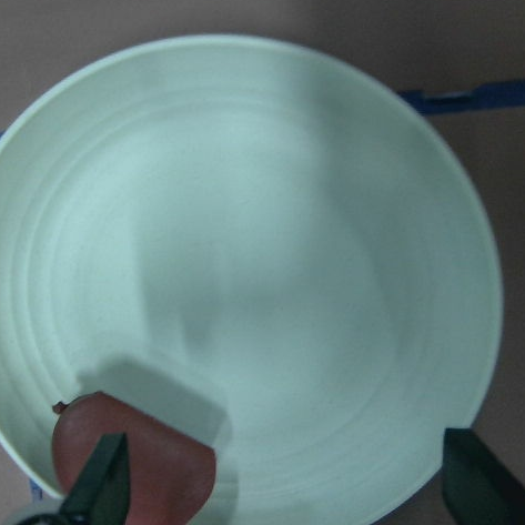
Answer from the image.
Is the gripper more to the left than the plate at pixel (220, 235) is? -> No
How far must I push the gripper forward so the fingertips line up with the plate in centimetres? Just the number. -> 5.0
Looking through the gripper camera, what's the vertical distance between the gripper's aim line and the plate in centimetres? Just the number. Count down as positive. -> -6.2
